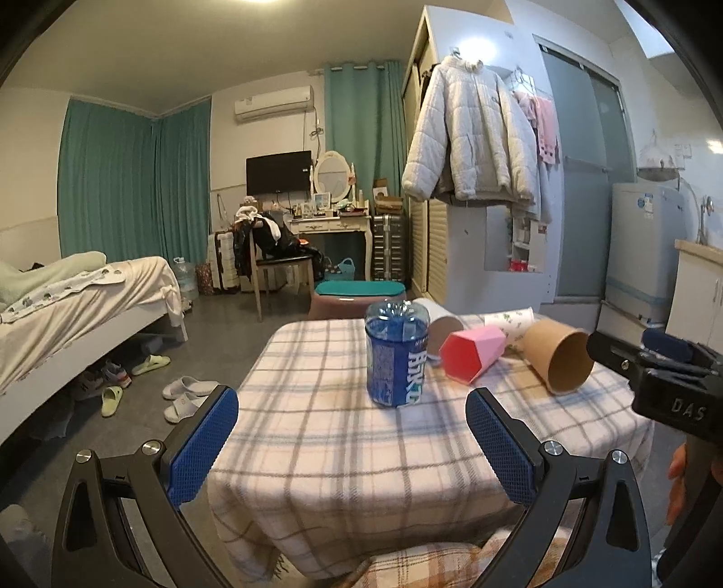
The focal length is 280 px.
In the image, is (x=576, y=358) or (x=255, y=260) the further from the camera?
(x=255, y=260)

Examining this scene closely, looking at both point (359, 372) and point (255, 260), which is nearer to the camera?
point (359, 372)

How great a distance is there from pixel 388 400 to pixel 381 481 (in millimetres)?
104

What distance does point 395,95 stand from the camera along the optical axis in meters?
2.26

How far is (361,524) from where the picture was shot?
7.62 inches

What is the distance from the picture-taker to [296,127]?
2478mm

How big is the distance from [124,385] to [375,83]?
11.051 ft

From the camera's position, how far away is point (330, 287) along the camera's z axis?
3.213 feet

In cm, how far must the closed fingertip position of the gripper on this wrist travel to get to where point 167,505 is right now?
9.9

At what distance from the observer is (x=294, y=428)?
0.27 m

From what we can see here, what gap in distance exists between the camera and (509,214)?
128.4 centimetres

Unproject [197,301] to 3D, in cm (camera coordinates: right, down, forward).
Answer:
(-159.1, -8.9, 256.7)

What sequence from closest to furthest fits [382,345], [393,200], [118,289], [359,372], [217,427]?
[217,427], [382,345], [359,372], [118,289], [393,200]

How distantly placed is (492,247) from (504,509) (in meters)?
1.41

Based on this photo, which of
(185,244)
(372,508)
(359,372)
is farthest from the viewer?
(185,244)

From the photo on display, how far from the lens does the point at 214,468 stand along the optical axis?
20.8cm

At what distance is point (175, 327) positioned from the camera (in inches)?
62.64

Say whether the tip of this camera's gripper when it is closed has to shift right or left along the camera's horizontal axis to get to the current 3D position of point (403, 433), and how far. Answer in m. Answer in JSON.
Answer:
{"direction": "right", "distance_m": 0.053}

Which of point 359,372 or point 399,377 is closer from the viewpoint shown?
point 399,377

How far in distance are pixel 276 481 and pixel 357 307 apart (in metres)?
0.69

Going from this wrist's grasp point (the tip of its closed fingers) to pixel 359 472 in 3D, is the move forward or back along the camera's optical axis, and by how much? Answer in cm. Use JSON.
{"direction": "forward", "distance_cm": 8.2}

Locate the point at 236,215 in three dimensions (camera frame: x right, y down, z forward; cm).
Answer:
(-83.5, -68.1, 182.5)

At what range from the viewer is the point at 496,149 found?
93.6 centimetres

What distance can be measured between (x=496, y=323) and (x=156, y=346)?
6.182 feet

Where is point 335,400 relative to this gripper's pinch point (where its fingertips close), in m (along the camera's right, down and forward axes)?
(-0.018, 0.072, 0.186)

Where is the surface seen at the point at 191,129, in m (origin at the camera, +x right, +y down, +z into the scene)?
(-2.027, -2.293, 2.551)

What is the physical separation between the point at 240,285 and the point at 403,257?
5.514 feet
